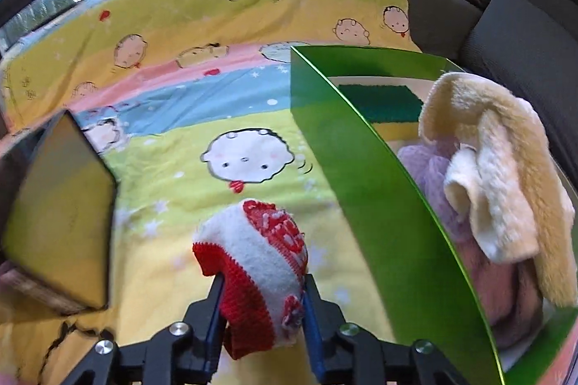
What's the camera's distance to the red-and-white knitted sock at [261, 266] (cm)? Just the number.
9.8
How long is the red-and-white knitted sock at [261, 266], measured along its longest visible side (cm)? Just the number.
6.6
